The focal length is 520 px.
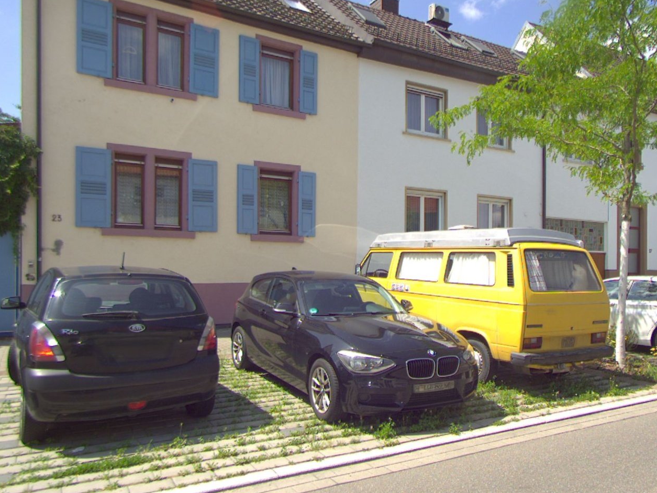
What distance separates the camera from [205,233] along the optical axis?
11.7 metres

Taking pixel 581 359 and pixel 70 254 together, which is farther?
pixel 70 254

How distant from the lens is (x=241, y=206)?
12108 mm

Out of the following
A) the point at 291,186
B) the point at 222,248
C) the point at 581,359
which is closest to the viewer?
the point at 581,359

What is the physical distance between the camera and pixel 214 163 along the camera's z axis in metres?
11.9

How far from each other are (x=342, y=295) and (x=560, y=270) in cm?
320

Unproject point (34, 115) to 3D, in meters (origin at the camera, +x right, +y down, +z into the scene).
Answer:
(-5.57, -2.37, 10.17)

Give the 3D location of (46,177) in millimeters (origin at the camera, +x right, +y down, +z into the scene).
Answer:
(-5428, -1269, 10310)

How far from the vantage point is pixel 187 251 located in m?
11.5

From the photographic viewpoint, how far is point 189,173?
11556 mm

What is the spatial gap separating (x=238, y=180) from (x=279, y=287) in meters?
5.02

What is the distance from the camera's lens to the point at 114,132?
35.8 feet

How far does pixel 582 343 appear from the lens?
6.49 metres

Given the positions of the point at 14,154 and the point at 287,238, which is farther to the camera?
the point at 287,238

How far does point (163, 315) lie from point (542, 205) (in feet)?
48.8

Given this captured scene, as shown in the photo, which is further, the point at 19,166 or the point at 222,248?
the point at 222,248

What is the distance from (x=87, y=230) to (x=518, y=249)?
331 inches

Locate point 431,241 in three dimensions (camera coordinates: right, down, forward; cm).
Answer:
(154, -7, 766)

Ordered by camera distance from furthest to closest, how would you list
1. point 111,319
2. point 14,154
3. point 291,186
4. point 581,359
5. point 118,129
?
point 291,186 → point 118,129 → point 14,154 → point 581,359 → point 111,319

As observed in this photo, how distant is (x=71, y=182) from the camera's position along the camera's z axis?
1047cm

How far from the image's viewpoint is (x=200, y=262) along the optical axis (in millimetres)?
11673

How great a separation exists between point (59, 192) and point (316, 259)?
18.9ft

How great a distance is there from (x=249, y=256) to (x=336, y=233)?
94.6 inches
